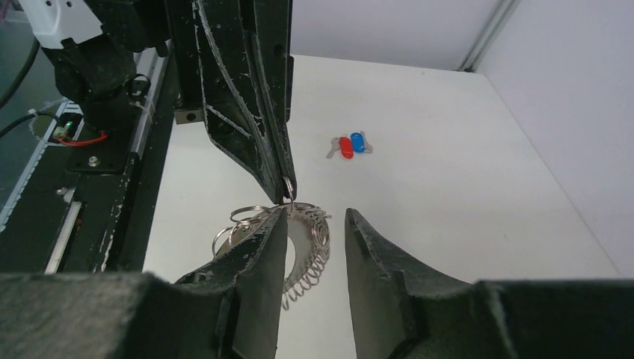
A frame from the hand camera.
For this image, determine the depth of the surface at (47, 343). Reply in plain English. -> The distance between the lens and the surface at (47, 343) is 0.030 meters.
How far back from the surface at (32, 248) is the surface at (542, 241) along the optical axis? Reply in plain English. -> The depth of the surface at (542, 241) minus the depth of the surface at (32, 248) comes out to 0.151 meters.
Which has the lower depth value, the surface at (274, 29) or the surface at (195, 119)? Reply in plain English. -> Comparing the surface at (274, 29) with the surface at (195, 119), the nearer to the camera is the surface at (274, 29).
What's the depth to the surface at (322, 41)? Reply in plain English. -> Looking through the camera, the surface at (322, 41) is about 0.755 meters away.
